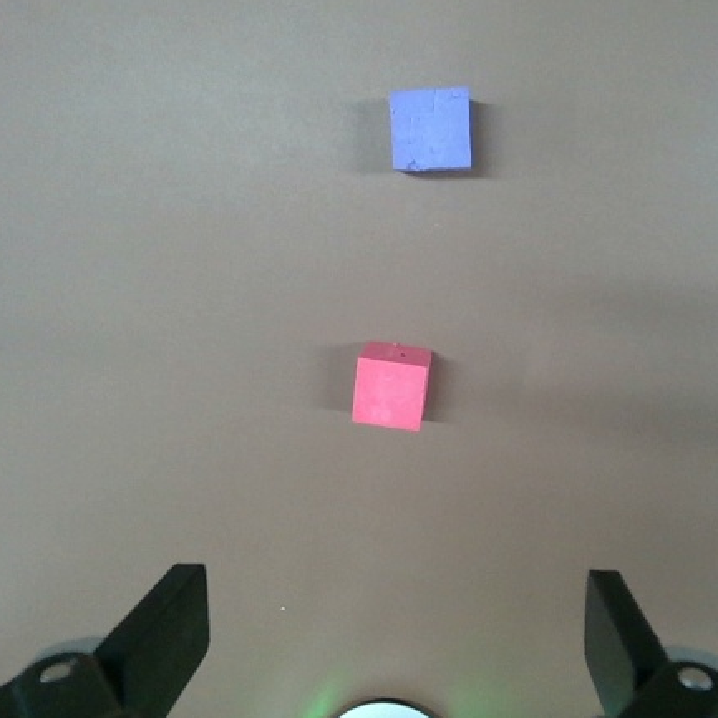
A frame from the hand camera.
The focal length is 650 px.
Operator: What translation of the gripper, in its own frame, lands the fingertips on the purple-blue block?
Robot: right by 0.00 m, up by 0.22 m, forward by 0.35 m
